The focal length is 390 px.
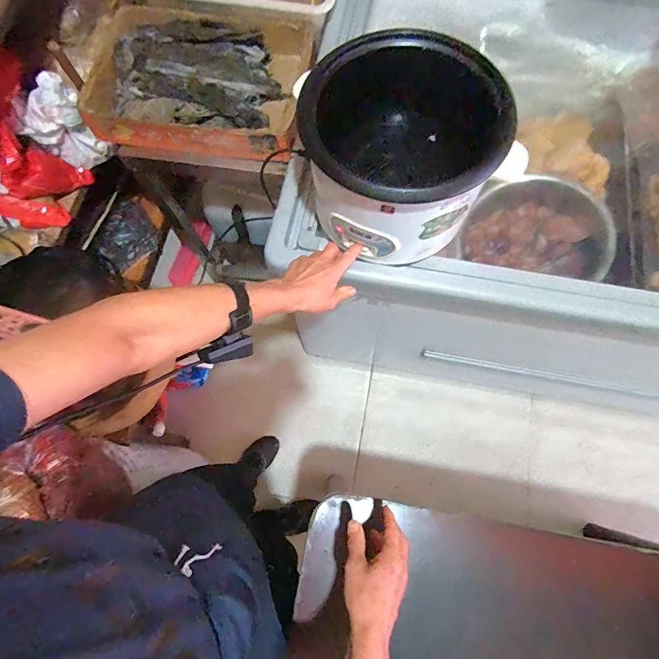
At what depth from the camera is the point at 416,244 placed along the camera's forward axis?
641mm

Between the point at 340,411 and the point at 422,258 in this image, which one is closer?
the point at 422,258

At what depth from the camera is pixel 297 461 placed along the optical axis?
137.0 centimetres

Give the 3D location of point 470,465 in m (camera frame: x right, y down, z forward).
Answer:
(0.491, 0.474, 1.366)

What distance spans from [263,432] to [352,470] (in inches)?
13.63

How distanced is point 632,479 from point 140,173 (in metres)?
1.868

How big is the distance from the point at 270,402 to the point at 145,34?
110.3 cm

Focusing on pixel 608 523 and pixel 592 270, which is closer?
pixel 592 270

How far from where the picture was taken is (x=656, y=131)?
101.0cm

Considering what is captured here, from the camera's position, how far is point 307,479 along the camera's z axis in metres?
1.333

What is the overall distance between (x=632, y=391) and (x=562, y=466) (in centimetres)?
33.5

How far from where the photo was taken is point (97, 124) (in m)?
0.820

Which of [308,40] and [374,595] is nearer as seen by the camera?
[374,595]

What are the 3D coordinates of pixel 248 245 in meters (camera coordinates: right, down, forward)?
(-0.264, -0.276, 1.286)

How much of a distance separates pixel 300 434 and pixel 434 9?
1329 mm

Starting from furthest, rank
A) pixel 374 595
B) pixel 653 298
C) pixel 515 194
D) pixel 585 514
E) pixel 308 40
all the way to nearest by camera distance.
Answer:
pixel 585 514
pixel 515 194
pixel 308 40
pixel 653 298
pixel 374 595

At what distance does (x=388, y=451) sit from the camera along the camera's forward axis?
1.369 m

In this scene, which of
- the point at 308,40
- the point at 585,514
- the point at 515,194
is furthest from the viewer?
the point at 585,514

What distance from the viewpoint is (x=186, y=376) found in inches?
53.32

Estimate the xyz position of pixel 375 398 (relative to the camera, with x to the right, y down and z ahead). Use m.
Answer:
(0.165, 0.249, 1.409)

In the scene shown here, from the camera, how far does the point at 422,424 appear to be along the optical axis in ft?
4.605

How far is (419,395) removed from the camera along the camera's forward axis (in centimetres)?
141.3

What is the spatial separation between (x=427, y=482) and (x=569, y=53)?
1359 millimetres
